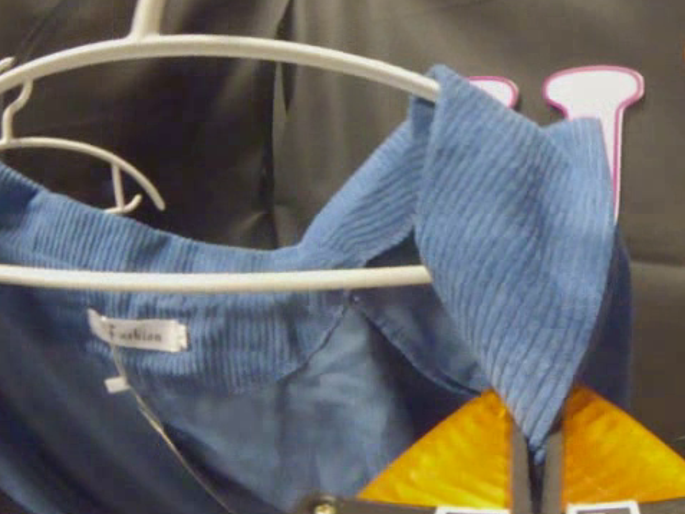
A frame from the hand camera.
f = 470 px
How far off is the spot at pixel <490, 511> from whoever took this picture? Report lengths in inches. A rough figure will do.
3 in
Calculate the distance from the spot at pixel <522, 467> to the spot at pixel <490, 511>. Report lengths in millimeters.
23 mm
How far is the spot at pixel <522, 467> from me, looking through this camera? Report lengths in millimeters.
91 mm
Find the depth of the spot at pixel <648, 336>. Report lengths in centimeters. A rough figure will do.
42 cm
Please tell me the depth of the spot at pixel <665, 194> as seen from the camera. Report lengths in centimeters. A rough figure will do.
38 cm
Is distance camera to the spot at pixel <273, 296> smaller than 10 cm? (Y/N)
N
